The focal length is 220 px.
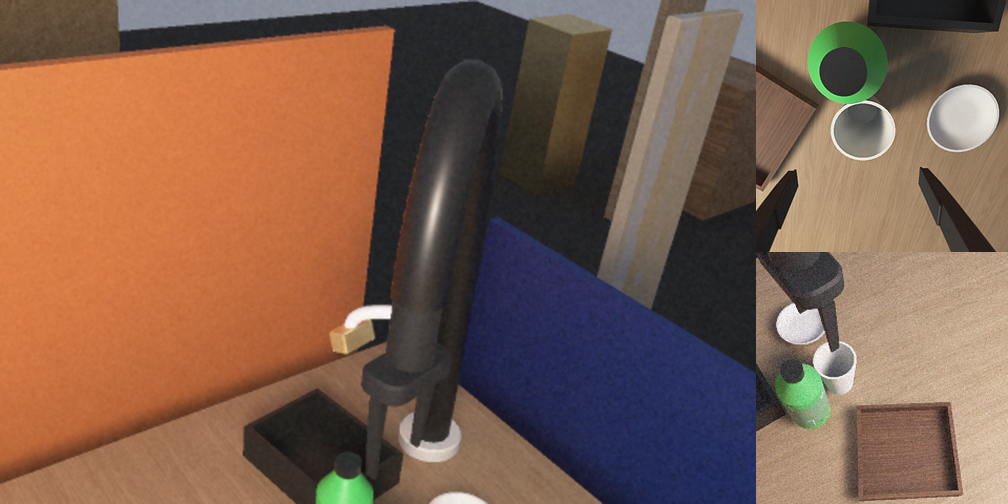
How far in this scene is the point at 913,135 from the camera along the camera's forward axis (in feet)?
1.082

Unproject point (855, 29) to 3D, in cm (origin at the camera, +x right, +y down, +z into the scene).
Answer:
(-2.0, -7.2, 16.5)

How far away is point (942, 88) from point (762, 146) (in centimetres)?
26.8

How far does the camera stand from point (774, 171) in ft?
1.009

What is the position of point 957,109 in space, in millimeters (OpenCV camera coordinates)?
(102, -23, 317)

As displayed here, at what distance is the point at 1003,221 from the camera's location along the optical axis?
0.401 meters

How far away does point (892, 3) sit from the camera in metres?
0.264

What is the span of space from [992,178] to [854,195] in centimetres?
21.9

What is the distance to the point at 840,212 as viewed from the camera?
0.369m

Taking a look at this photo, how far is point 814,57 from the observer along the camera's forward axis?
16.7 cm

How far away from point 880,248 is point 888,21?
1.212 feet

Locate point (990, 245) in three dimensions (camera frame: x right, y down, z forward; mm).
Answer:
(36, 40, 79)

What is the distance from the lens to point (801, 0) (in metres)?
0.255

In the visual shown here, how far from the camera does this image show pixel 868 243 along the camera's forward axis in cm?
39.8

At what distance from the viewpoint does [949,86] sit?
0.309 meters
